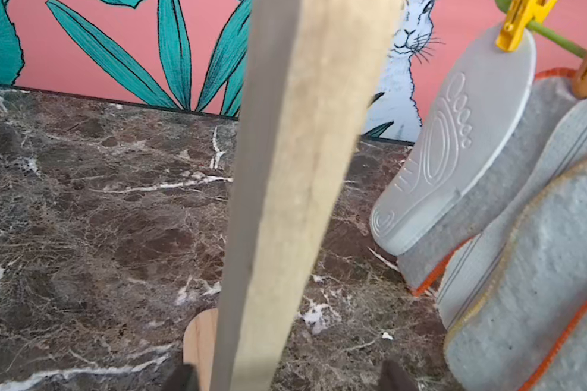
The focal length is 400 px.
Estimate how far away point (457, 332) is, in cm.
27.4
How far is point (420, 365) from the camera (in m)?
0.336
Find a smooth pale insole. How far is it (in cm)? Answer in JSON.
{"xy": [479, 103], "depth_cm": 23.7}
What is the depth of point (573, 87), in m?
0.203
